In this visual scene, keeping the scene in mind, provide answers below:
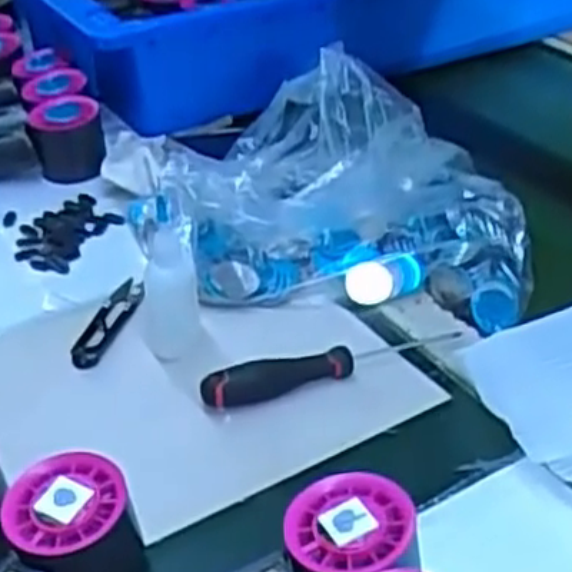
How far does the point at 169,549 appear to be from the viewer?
485 millimetres

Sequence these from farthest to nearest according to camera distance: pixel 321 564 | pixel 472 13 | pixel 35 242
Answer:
pixel 472 13 > pixel 35 242 > pixel 321 564

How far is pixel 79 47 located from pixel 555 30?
50.5 centimetres

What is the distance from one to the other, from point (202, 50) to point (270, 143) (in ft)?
0.436

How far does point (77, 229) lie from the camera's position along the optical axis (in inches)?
29.68

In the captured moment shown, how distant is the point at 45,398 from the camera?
1.912 ft

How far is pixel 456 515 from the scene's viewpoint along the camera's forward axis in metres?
0.492

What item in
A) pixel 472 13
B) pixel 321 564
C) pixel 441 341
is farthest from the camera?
pixel 472 13

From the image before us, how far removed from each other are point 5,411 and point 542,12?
72.2 cm

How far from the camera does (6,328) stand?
2.139ft

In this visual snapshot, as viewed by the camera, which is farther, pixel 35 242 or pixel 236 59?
pixel 236 59

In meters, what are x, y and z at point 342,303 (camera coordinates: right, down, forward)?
(0.037, 0.012, 0.648)

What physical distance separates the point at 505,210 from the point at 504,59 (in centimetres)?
39.1

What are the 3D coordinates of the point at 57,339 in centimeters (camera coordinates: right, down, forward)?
(-14.6, 3.4, 62.2)

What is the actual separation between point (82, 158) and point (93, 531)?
451mm

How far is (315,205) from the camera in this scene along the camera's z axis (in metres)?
0.663

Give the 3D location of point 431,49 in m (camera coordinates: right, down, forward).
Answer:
(0.147, -0.239, 0.999)

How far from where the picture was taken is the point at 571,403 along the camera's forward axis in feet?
1.715

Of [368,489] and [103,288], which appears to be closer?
[368,489]

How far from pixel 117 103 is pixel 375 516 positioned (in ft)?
1.923

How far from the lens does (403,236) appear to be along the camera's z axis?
665mm

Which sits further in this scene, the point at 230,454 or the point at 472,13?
the point at 472,13

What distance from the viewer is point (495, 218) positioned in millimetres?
686
